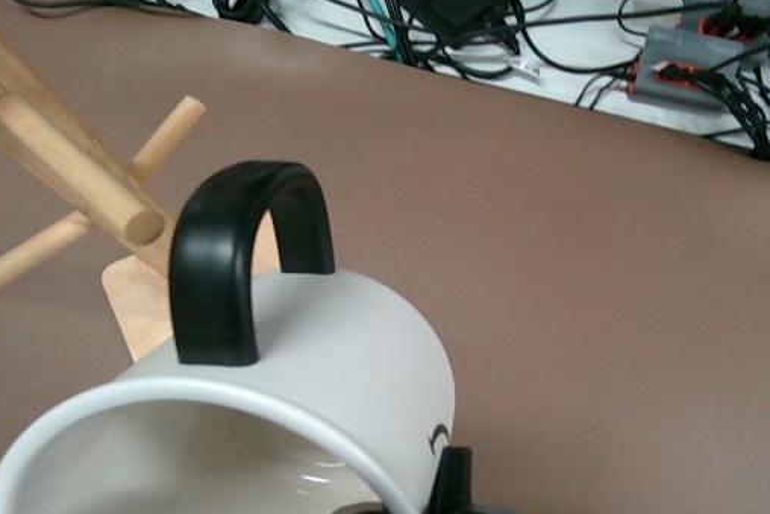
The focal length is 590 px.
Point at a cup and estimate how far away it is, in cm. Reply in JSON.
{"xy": [296, 408], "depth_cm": 10.8}
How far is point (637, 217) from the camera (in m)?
0.535
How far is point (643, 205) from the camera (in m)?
0.539
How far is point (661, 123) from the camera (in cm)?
57.7
